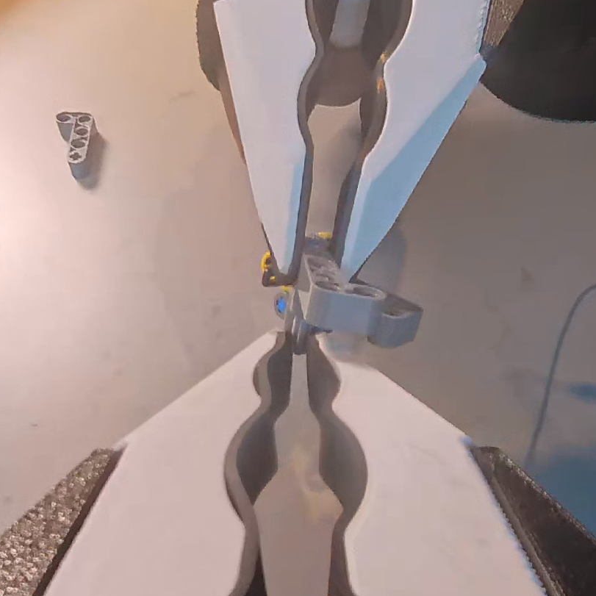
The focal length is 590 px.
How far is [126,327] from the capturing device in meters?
0.209

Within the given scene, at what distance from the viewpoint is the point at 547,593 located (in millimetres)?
66

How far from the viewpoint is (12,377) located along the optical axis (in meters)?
0.194

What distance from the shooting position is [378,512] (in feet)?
0.260

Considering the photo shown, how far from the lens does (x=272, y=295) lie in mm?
221

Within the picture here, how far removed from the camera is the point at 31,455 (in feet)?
0.581

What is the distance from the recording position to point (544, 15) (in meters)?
0.293
